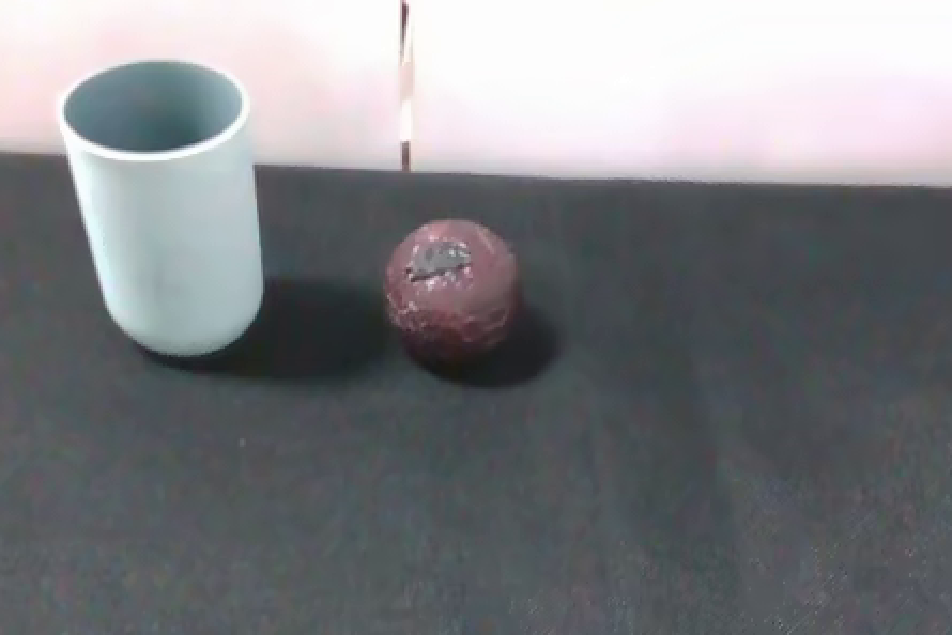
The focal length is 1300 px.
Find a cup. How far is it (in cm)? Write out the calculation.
Pixel: (167, 202)
Edges: (149, 60), (176, 356)
Size in the image = √((176 - 149)² + (356 - 60)²) = 297 px
Physical size ≈ 11.7 cm
Depth = focal length · physical size / size in the image = 1300 · 11.7 / 297 = 51.2 cm
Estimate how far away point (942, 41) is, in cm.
63.5
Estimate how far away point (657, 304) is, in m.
0.585
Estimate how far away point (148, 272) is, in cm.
51.8
